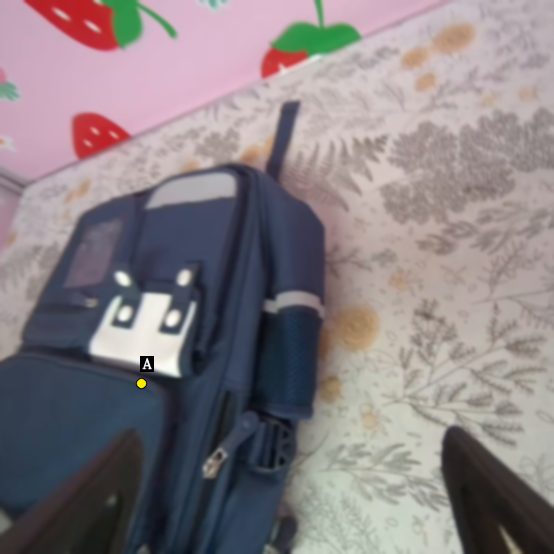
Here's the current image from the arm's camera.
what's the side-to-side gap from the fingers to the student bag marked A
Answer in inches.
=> Probably 4.1 inches left.
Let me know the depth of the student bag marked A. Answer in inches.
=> About 8.6 inches from the camera.
